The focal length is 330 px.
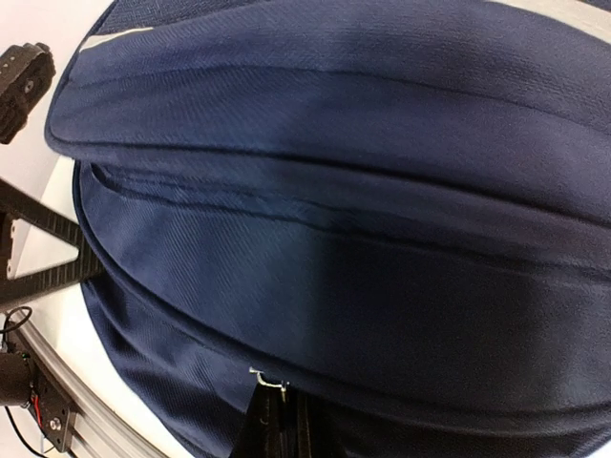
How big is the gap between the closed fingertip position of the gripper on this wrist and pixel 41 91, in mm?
203

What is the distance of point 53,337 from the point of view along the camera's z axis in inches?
11.71

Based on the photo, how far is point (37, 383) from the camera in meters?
0.259

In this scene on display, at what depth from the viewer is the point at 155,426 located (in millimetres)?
225

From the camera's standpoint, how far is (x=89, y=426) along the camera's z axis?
0.236 metres

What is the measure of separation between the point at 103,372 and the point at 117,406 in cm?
3.7

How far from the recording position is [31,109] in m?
0.136

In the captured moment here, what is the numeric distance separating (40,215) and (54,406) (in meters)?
0.271

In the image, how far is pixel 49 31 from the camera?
330mm

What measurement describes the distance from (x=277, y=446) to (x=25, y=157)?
0.526m

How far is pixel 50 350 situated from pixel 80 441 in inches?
4.55

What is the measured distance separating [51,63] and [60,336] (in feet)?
0.980

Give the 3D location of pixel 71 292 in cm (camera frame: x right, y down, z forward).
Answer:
(-25.5, 7.0, 30.4)

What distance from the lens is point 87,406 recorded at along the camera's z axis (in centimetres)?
24.5

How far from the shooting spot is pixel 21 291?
0.103m

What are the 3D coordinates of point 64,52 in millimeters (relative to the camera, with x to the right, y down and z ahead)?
(-362, -273, 367)

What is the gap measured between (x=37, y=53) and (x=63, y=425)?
332 millimetres

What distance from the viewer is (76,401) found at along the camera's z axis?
0.821 ft

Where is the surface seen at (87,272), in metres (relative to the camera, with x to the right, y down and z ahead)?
(-0.095, 0.019, 0.127)
